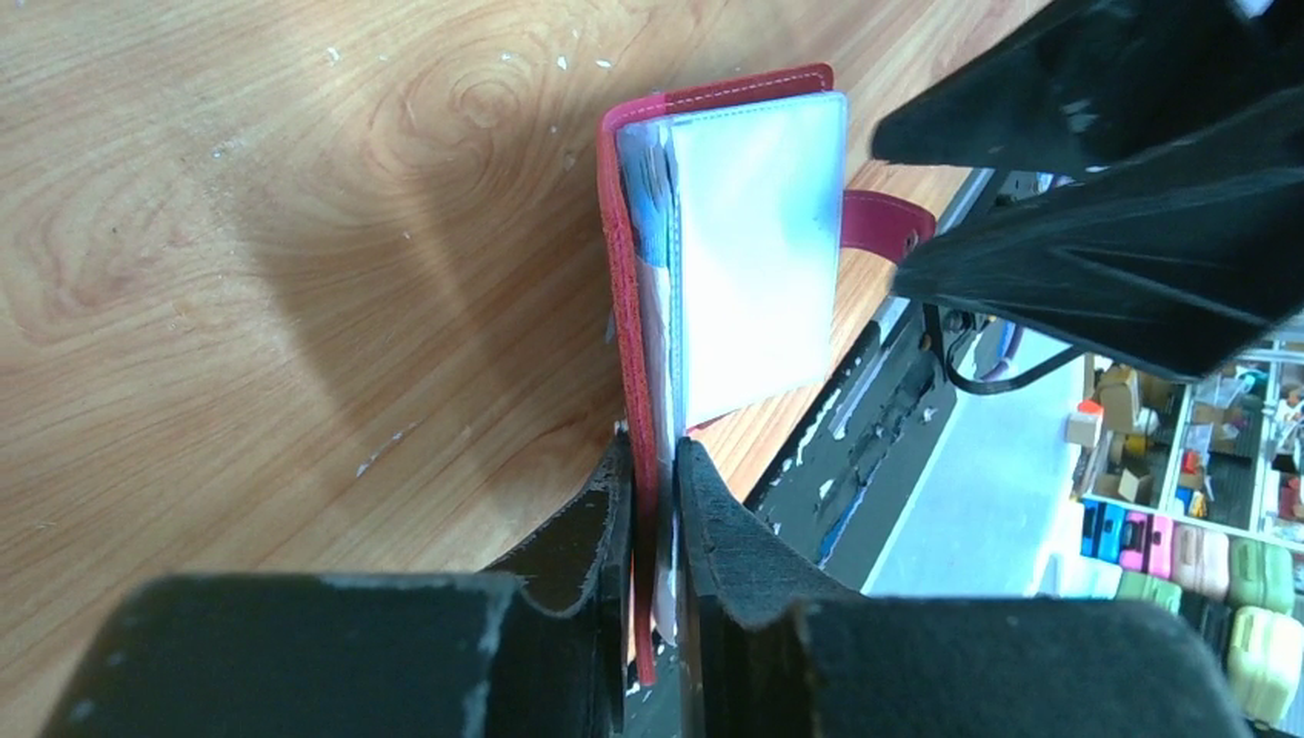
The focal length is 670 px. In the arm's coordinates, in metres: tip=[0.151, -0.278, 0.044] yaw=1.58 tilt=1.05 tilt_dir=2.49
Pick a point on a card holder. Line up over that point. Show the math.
Card holder: pixel (880, 223)
Going straight down, the gripper lands at: (548, 426)
Error right in the picture ≈ 0.091 m
Error up in the picture ≈ 0.057 m
Picture right, in the arm's axes = (cos(yaw), sin(yaw)) = (cos(1.58), sin(1.58)) = (-0.009, 1.000)
Picture up, in the arm's axes = (-sin(yaw), cos(yaw)) = (-1.000, -0.009)
Move = error right * picture right + error up * picture up = 0.091 * (-0.009, 1.000) + 0.057 * (-1.000, -0.009) = (-0.058, 0.090) m
Target = tip + move = (0.151, -0.278) + (-0.058, 0.090) = (0.093, -0.188) m
Distance to move = sqrt((-0.058)^2 + 0.090^2) = 0.107 m
Already lined up (within 0.02 m)? 0.107 >= 0.02, so no
